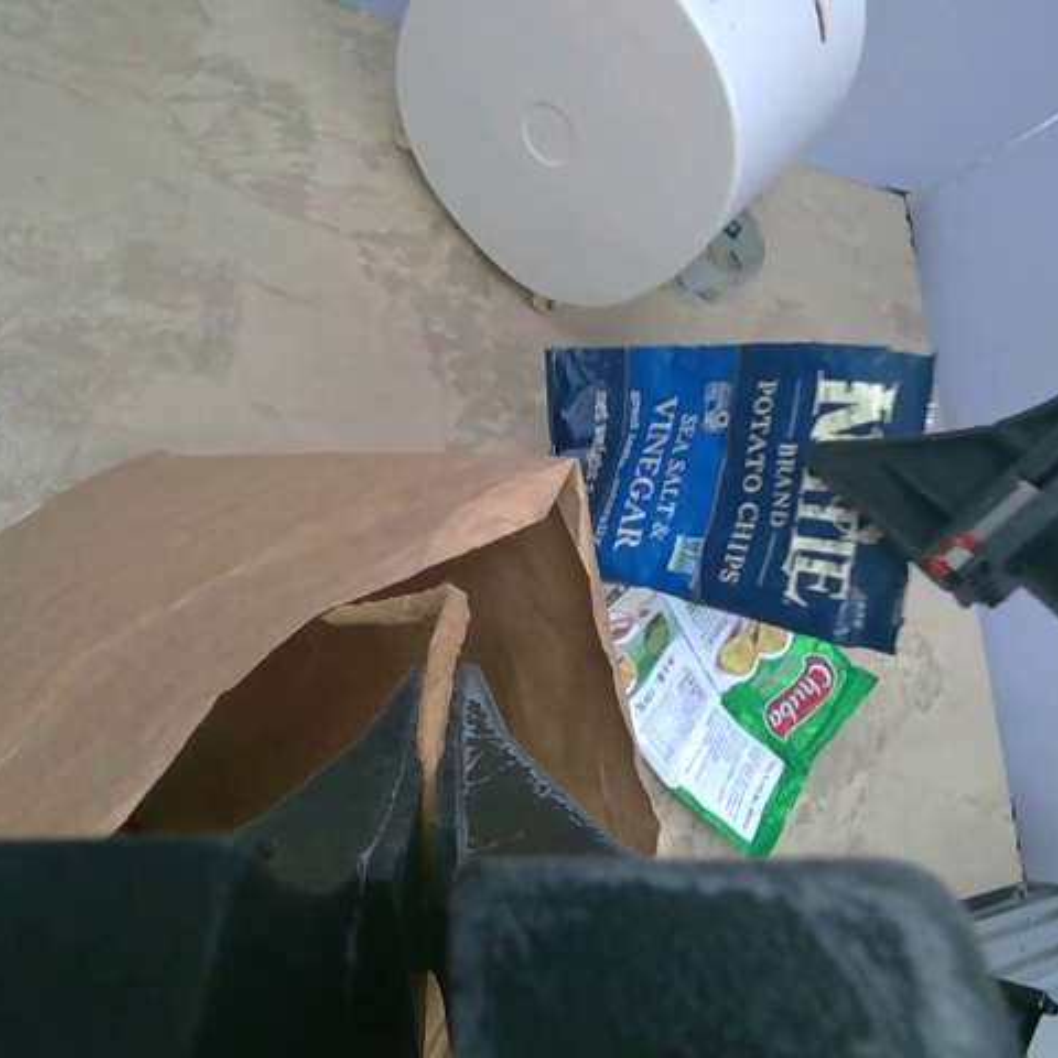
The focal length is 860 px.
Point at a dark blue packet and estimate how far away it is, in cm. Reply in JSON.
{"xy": [688, 439], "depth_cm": 47.0}
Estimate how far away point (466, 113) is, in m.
0.533
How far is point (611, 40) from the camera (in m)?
0.442
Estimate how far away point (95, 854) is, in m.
0.033
